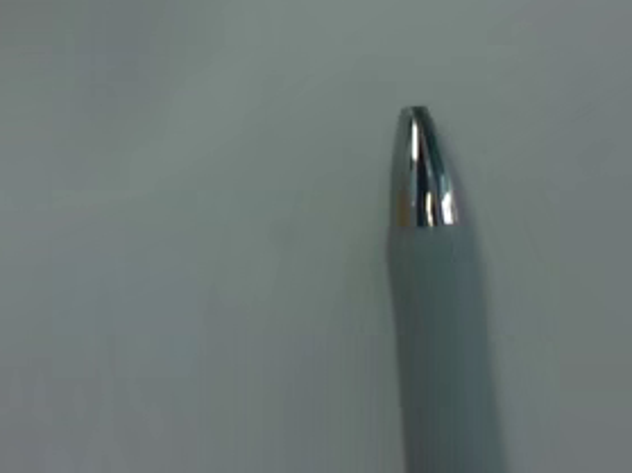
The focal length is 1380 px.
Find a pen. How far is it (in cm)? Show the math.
Pixel: (436, 279)
Edge pixels: (402, 406), (495, 399)
Apparent size = √((495 − 402)² + (406 − 399)²) = 93 px
Real size ≈ 1.3 cm
Depth = focal length × real size / apparent size = 1380 × 1.3 / 93 = 19.3 cm
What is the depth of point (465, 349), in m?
0.19
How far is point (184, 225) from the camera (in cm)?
19.6
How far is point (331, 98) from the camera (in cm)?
19.4
